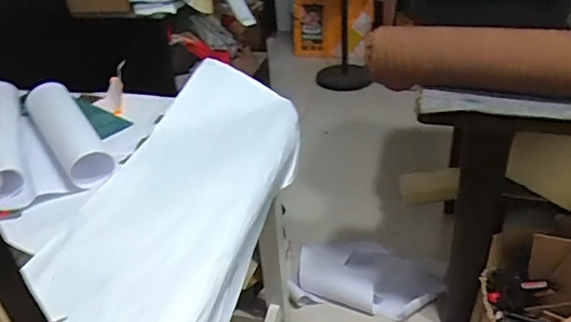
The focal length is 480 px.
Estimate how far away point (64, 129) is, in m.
0.867
